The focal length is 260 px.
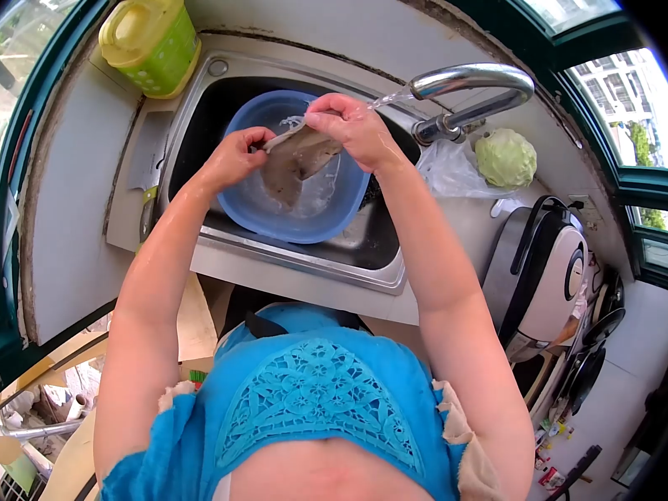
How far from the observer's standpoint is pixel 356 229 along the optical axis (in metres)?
0.668

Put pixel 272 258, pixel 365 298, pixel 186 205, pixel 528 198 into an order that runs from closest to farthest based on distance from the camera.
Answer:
pixel 186 205
pixel 272 258
pixel 365 298
pixel 528 198

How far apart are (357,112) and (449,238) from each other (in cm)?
17.7

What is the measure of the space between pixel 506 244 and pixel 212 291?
108.8 cm

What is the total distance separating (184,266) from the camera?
0.299 meters

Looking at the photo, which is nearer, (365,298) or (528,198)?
(365,298)

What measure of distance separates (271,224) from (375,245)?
0.247m

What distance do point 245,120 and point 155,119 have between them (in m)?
0.192

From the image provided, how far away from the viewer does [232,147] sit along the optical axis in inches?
11.61

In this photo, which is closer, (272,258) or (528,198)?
(272,258)

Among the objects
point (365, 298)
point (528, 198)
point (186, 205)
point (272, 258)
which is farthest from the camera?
point (528, 198)

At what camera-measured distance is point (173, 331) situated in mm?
276

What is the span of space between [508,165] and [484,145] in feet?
0.224

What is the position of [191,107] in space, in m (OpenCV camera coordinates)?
(-0.260, -0.272, 0.372)

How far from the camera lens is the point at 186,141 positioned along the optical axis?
1.297 feet

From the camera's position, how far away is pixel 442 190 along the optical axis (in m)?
0.468

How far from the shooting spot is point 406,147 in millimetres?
517

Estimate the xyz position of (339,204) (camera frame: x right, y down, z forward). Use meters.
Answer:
(0.013, -0.104, 0.579)

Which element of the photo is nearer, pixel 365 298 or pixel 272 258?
pixel 272 258

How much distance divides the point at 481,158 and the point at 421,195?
31.5cm

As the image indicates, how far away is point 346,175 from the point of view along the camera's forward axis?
59.6 cm

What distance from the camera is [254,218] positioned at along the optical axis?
0.545 m

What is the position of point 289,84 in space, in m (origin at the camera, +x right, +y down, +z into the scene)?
(-0.082, -0.336, 0.433)
